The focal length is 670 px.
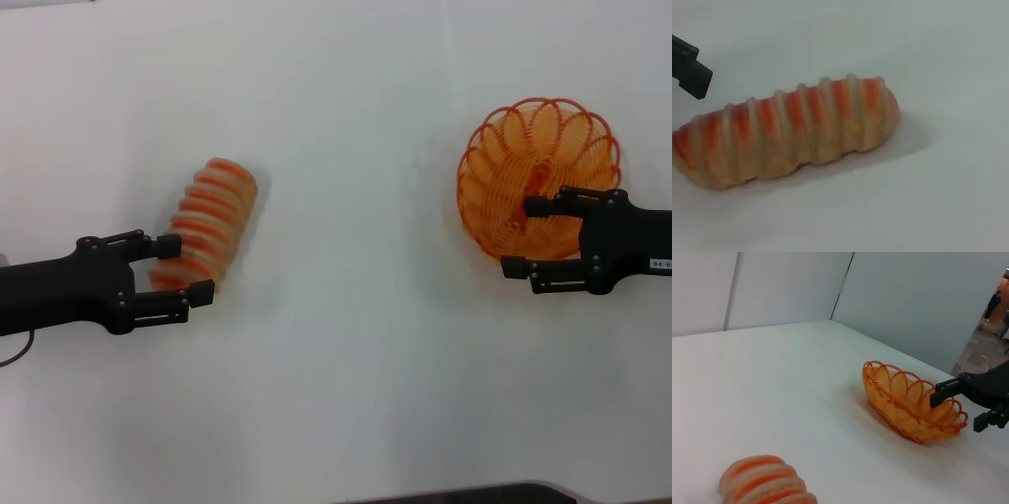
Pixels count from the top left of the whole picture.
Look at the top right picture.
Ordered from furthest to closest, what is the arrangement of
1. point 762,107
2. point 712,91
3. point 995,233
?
point 712,91 > point 762,107 > point 995,233

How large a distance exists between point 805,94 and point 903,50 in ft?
0.538

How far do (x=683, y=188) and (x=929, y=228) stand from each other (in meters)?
0.166

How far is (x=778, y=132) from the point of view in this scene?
40.1 centimetres

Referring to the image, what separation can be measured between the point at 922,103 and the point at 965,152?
0.072 metres

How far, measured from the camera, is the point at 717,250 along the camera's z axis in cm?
36.8

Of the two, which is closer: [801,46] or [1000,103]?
[1000,103]

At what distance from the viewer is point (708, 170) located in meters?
0.405

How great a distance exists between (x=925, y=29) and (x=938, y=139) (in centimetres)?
18.8

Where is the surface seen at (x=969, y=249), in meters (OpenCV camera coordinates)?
(0.063, 0.060, 0.332)

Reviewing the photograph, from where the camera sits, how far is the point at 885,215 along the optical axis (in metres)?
0.366

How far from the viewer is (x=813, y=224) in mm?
371

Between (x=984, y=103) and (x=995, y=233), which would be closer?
(x=995, y=233)

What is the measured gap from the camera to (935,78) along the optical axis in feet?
1.635

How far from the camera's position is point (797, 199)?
0.395 m

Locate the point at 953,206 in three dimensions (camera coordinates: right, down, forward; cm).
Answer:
(6.1, 4.3, 36.3)

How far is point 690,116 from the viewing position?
518mm
